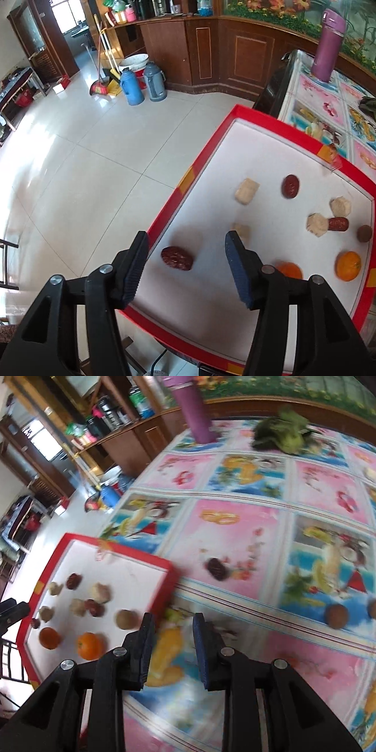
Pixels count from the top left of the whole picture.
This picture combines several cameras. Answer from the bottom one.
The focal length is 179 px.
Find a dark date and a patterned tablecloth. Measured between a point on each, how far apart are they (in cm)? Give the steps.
Dark date: pixel (216, 567), depth ≈ 17.9 cm
Patterned tablecloth: pixel (236, 552), depth ≈ 19.3 cm
Difference across the image ≈ 3.3 cm
Depth difference = 19.3 - 17.9 = 1.4 cm
Total distance = sqrt(difference across the image^2 + depth difference^2) = sqrt(3.3^2 + 1.4^2) = 3.6 cm
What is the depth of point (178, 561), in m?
0.22
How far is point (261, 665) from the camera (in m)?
0.07
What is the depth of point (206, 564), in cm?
18.7
